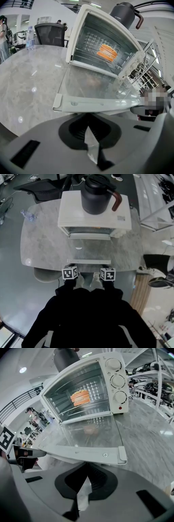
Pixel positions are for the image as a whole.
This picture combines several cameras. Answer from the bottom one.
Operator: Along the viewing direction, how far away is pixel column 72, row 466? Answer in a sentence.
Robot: I'd say 8.6 cm.
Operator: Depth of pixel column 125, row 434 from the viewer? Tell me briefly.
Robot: Depth: 14.4 cm.
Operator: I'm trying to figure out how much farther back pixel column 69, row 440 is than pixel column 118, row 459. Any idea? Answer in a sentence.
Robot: The gap is 14.1 cm.
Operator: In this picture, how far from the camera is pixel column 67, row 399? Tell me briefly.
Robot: Close to 38.2 cm.
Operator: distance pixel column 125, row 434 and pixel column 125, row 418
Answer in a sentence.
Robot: My estimate is 10.4 cm.
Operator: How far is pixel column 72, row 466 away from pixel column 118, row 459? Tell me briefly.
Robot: Around 8.9 cm, point to point.
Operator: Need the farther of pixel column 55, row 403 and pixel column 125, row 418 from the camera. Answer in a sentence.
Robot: I think pixel column 55, row 403.
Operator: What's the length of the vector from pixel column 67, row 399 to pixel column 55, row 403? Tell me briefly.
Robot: roughly 15.2 cm
